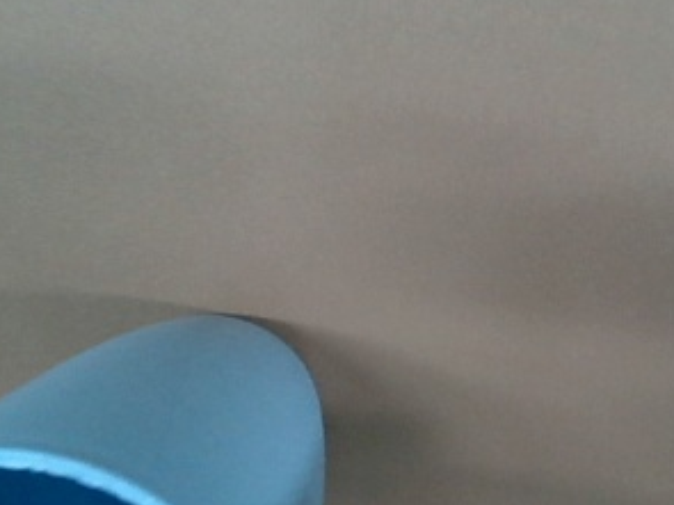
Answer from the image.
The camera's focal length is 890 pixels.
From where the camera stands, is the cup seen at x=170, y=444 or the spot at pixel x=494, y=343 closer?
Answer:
It's the cup seen at x=170, y=444.
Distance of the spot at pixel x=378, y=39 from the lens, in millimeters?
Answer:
About 212 millimeters from the camera.
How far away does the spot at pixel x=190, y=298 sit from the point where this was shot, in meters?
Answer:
Roughly 0.235 meters from the viewpoint.
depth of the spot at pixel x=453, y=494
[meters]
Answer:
Approximately 0.238 meters.
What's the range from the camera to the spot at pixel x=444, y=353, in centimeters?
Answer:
Its depth is about 22.8 centimeters.
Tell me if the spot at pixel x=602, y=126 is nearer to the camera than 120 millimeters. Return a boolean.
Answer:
False
